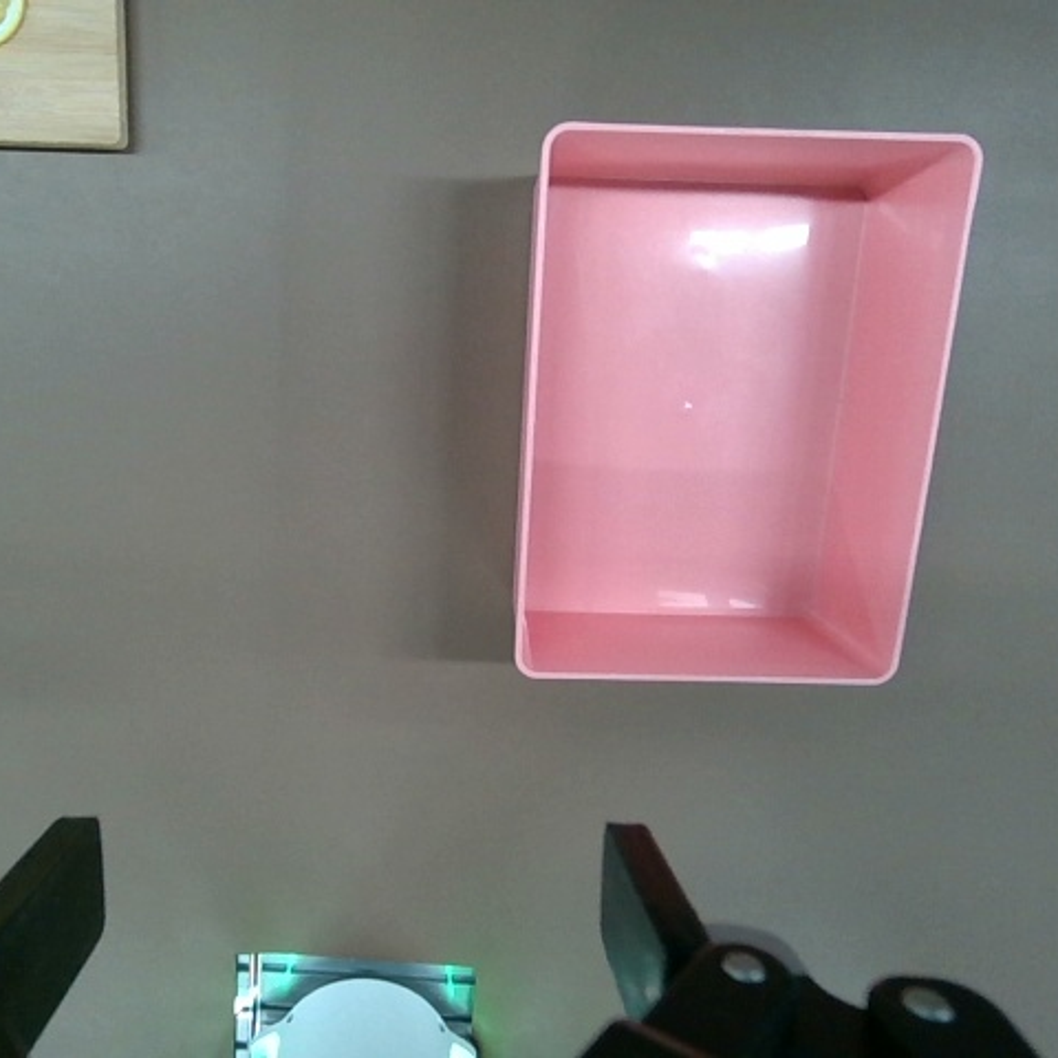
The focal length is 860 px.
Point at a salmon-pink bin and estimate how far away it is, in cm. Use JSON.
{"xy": [748, 287], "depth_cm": 57.0}
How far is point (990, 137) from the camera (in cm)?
54.7
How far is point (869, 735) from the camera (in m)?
0.642
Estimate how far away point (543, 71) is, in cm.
54.1
